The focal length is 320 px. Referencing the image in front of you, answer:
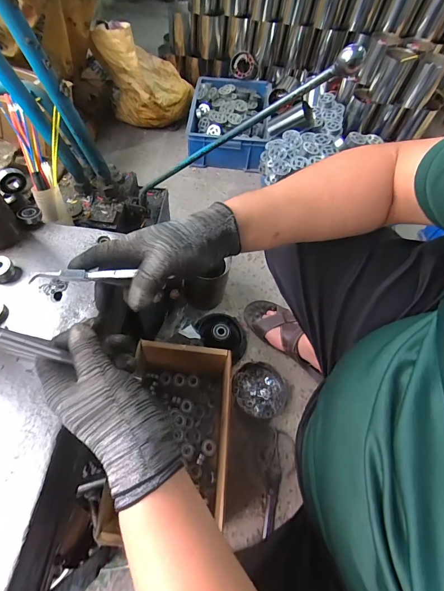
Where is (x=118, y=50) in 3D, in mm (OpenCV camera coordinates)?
(-327, -772, 882)

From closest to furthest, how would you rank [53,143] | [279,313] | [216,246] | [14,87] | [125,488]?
[125,488] < [216,246] < [14,87] < [53,143] < [279,313]

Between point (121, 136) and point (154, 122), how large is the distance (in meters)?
0.16

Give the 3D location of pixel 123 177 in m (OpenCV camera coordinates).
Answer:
(-0.214, -0.258, 0.645)

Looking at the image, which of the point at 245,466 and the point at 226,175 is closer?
the point at 245,466

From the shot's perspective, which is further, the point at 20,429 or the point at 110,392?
the point at 20,429

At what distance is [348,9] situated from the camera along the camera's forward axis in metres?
1.19

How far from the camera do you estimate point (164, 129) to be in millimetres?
1275

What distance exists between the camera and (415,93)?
40.74 inches

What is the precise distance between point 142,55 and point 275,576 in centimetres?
158.5

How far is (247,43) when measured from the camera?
136.5 cm

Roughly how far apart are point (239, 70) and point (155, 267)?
1356mm

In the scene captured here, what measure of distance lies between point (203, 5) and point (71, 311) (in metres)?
1.51

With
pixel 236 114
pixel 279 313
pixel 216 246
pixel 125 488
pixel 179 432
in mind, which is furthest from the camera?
pixel 236 114

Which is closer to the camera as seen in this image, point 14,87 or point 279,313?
point 14,87

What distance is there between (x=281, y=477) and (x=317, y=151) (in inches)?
32.90

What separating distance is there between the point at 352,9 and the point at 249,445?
63.32 inches

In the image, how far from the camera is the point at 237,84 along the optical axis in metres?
1.21

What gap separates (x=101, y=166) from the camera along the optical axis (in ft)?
1.77

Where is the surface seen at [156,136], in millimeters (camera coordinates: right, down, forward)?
(-285, -688, 1264)

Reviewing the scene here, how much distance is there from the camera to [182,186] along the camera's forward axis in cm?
114.7

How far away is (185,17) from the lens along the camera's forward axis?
1208 millimetres

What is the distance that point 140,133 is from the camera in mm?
1256
